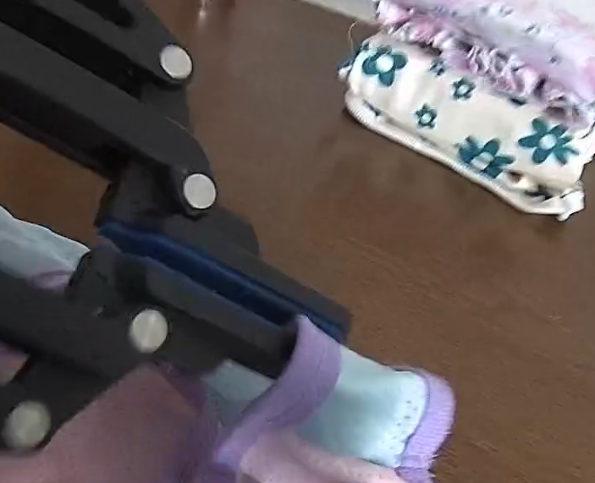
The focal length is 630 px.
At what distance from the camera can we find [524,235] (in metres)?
0.340

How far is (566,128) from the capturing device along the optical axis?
34.5 cm

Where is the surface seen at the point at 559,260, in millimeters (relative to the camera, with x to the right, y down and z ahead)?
(144, 7, 329)

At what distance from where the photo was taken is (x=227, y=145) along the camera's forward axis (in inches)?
13.80

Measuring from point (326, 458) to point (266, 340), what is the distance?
0.038 meters

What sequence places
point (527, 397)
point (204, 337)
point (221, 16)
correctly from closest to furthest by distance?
point (204, 337)
point (527, 397)
point (221, 16)

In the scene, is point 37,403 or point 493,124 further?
point 493,124

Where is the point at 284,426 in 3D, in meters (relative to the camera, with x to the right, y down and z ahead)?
(-0.003, 0.040, 0.133)

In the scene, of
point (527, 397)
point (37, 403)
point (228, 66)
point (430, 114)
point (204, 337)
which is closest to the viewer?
point (37, 403)

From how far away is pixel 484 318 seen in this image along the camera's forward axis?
273mm

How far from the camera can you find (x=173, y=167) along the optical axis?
119mm

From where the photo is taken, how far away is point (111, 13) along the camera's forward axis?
0.394ft

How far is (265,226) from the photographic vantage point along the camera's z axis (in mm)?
294

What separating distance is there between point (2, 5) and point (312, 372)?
9.7cm

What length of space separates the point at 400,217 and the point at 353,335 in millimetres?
99

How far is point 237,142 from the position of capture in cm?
35.5

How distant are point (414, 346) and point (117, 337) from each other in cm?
16.6

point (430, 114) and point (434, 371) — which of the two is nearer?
point (434, 371)

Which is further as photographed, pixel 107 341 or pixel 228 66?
pixel 228 66

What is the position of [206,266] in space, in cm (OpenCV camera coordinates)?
(-1.7, 0.4, 12.0)

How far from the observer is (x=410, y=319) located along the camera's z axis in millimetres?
261

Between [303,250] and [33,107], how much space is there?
18.7cm

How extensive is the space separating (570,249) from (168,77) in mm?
287
